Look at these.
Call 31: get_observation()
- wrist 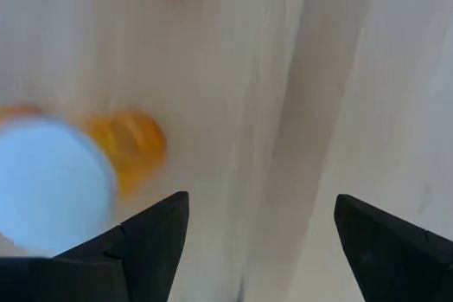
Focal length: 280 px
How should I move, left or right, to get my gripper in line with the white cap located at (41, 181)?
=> Left.
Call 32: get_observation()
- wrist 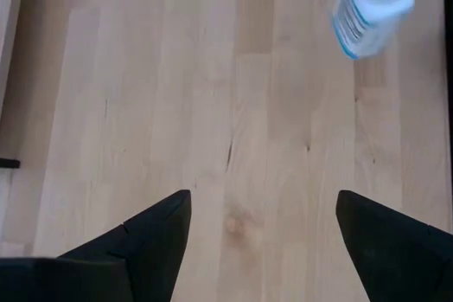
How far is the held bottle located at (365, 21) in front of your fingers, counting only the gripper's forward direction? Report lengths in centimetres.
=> About 13.4 cm.
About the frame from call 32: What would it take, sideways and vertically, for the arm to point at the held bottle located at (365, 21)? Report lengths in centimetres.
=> 8.5 cm to the right, then 8.1 cm up.
